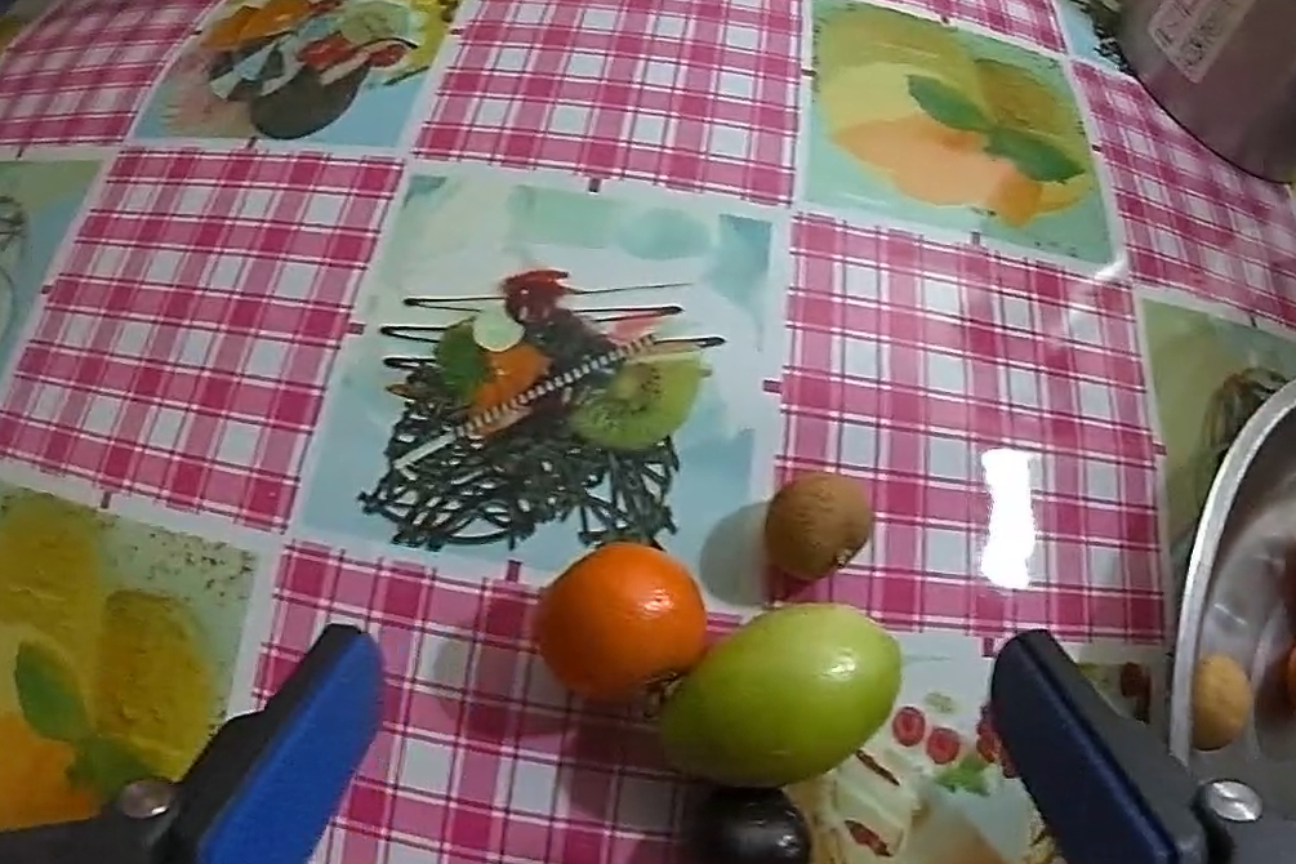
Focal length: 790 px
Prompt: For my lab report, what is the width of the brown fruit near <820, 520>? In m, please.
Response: 0.025 m wide.

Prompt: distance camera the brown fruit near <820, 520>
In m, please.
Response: 0.177 m.

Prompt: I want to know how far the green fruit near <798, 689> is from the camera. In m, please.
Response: Close to 0.150 m.

